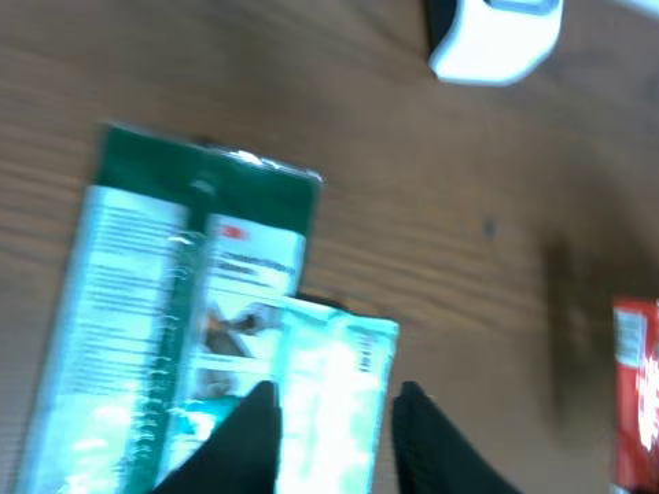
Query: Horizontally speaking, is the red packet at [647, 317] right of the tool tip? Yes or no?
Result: yes
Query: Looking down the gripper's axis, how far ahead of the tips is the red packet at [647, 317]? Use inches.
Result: 6.3
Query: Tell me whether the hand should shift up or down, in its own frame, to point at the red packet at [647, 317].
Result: down
